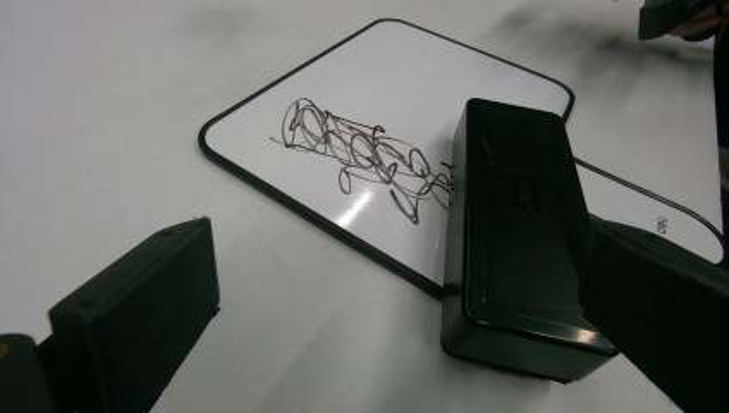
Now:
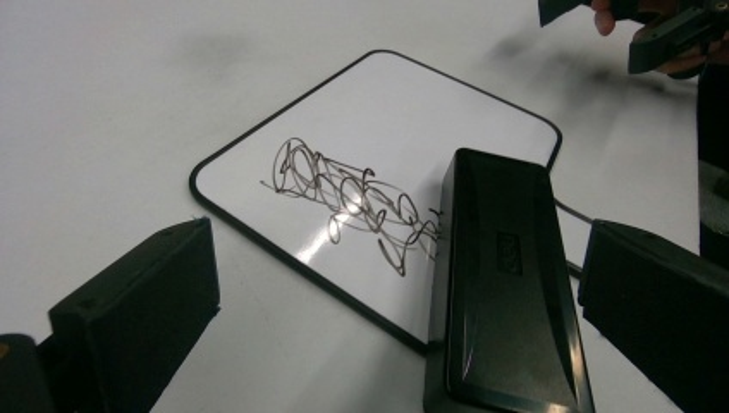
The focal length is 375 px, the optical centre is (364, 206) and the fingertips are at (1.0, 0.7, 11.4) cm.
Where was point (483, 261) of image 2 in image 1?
[499, 198]
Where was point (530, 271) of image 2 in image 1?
[547, 207]
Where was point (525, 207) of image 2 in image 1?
[540, 151]
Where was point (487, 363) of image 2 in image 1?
[507, 291]
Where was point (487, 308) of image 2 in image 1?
[504, 241]
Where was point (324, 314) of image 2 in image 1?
[337, 259]
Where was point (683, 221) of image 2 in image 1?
[702, 176]
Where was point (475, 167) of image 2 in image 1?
[488, 115]
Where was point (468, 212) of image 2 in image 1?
[482, 155]
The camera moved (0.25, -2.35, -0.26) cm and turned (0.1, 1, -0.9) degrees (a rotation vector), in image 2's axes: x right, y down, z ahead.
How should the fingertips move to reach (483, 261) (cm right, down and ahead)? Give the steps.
In image 1: (499, 198)
Lens distortion: small
Corrected for the turn = (499, 198) rotated by (-0.1, -1, 0.9) degrees = (492, 201)
Parallax in y = 201 − 261 = -60 px
Pixels from centre = 201 − 206 = -5 px
Depth = (focal length × move down − pixels from centre × move ahead) ÷ parallax = (375 × (-2.35) − (-5) × (-0.26)) ÷ (-60) = (-881.25 − 1.3) ÷ (-60) = -882.55 ÷ (-60) = 14.7 cm
Right of the camera = (x − centre x) × depth ÷ focal length = (483 − 364) × 14.7 ÷ 375 = 4.7 cm
Down from the camera = (y − centre y) × depth ÷ focal length = (261 − 206) × 14.7 ÷ 375 = 2.2 cm
Offset = (right, down, depth) − fingertips = (4.7, 2.2, 14.7) − (1.0, 0.7, 11.4) = (3.7, 1.5, 3.3) cm
Between the fingers? no
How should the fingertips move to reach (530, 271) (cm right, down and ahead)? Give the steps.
In image 1: (547, 207)
Lens distortion: small
Corrected for the turn = (547, 207) rotated by (-0.1, -1, 0.9) degrees = (539, 210)
Parallax in y = 210 − 271 = -61 px
Pixels from centre = 210 − 206 = 4 px
Depth = (focal length × move down − pixels from centre × move ahead) ÷ parallax = (375 × (-2.35) − 4 × (-0.26)) ÷ (-61) = (-881.25 − (-1.04)) ÷ (-61) = -880.21 ÷ (-61) = 14.4 cm
Right of the camera = (x − centre x) × depth ÷ focal length = (530 − 364) × 14.4 ÷ 375 = 6.4 cm
Down from the camera = (y − centre y) × depth ÷ focal length = (271 − 206) × 14.4 ÷ 375 = 2.5 cm
Offset = (right, down, depth) − fingertips = (6.4, 2.5, 14.4) − (1.0, 0.7, 11.4) = (5.4, 1.8, 3.0) cm
Between the fingers? no
